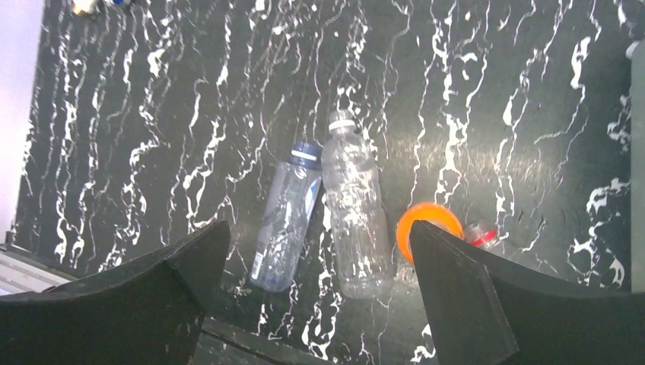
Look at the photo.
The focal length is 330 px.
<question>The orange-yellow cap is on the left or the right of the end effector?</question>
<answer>Right</answer>
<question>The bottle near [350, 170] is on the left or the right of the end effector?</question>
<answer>Right</answer>
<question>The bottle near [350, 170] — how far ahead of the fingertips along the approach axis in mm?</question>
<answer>Approx. 176 millimetres</answer>
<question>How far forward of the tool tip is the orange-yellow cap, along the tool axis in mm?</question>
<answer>Approx. 97 millimetres</answer>
